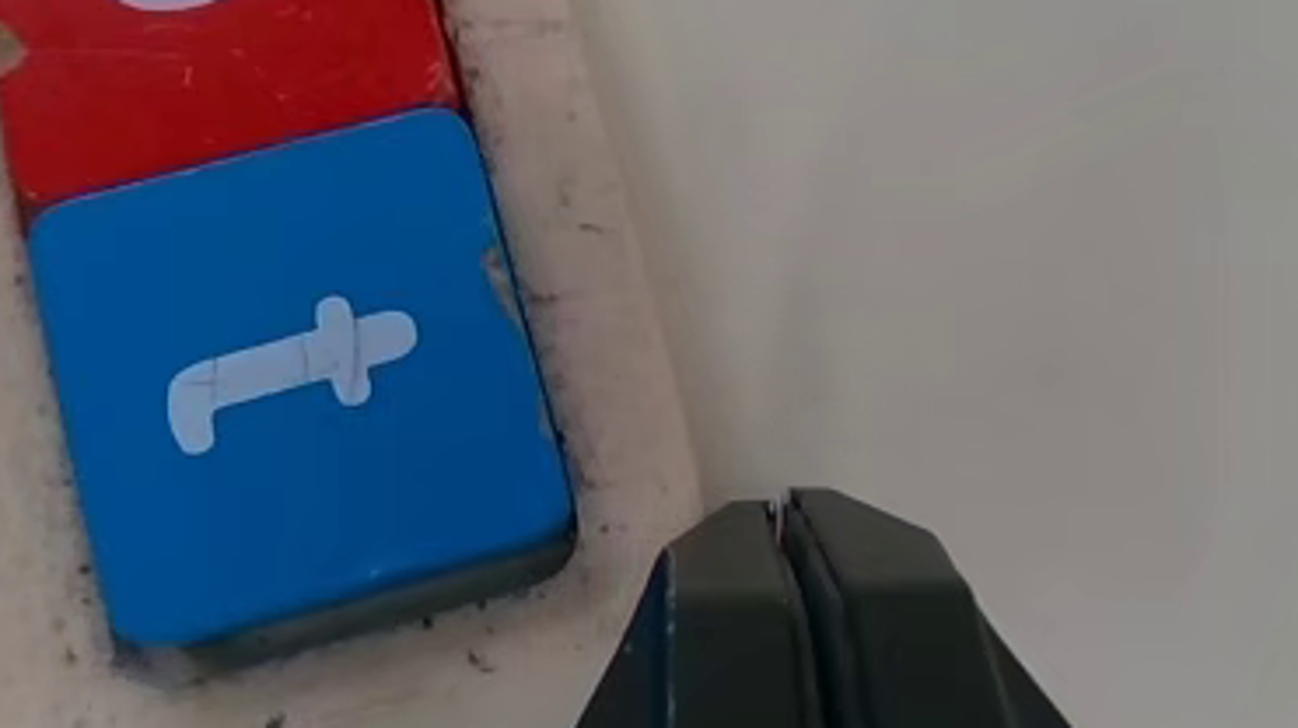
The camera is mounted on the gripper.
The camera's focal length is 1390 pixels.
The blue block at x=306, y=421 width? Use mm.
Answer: Looks like 32 millimetres.
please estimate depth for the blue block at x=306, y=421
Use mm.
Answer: The depth is 95 millimetres.
